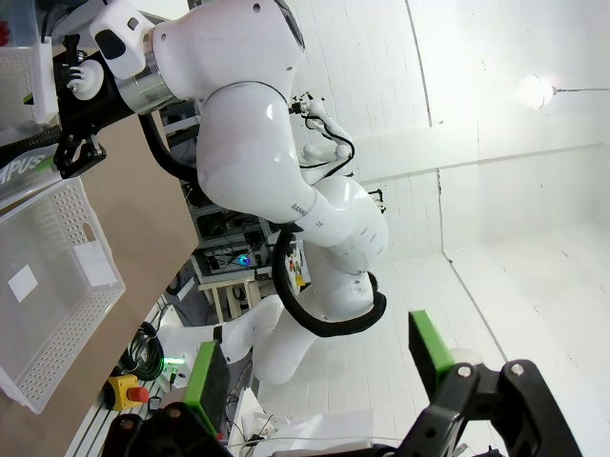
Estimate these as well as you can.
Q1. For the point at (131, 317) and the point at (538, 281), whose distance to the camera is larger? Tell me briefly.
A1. I'd go with the point at (538, 281).

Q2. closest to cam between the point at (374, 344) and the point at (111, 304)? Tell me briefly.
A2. It's the point at (111, 304).

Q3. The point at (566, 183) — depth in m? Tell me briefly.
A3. Depth: 2.96 metres.

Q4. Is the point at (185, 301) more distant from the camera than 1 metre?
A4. Yes

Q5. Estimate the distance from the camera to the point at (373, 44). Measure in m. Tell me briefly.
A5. Roughly 2.85 metres.

